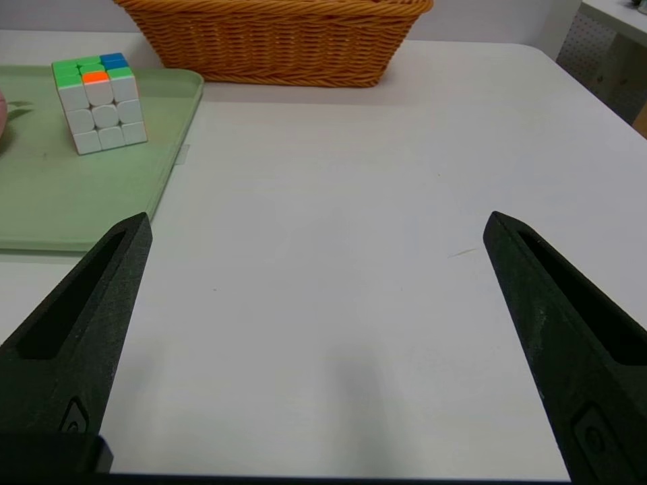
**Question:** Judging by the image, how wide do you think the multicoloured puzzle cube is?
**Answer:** 2.1 inches

